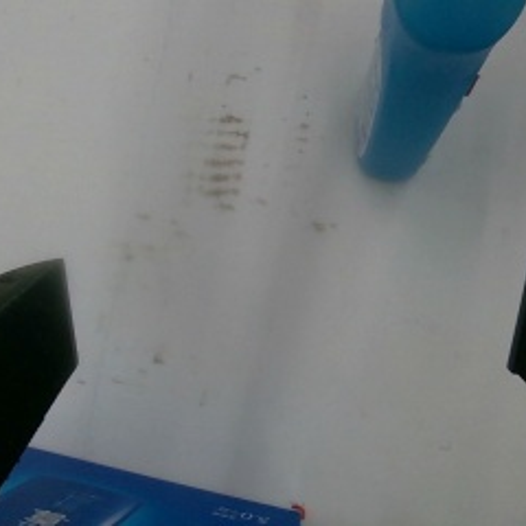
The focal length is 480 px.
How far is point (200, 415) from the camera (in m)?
0.323
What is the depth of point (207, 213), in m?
0.344
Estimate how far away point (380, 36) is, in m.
0.212
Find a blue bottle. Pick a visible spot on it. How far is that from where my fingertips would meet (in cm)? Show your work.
Where the fingertips would meet: pixel (284, 294), depth ≈ 11.4 cm
Blue bottle: pixel (441, 33), depth ≈ 17.7 cm
Ahead = object depth - fingertip depth = 17.7 - 11.4 = 6.3 cm
Right of the fingertips ≈ 6.5 cm
Down from the fingertips ≈ -9.4 cm
Straight-line distance = √(ahead² + right² + down²) = √(6.3² + 6.5² + (-9.4)²) = 13.0 cm
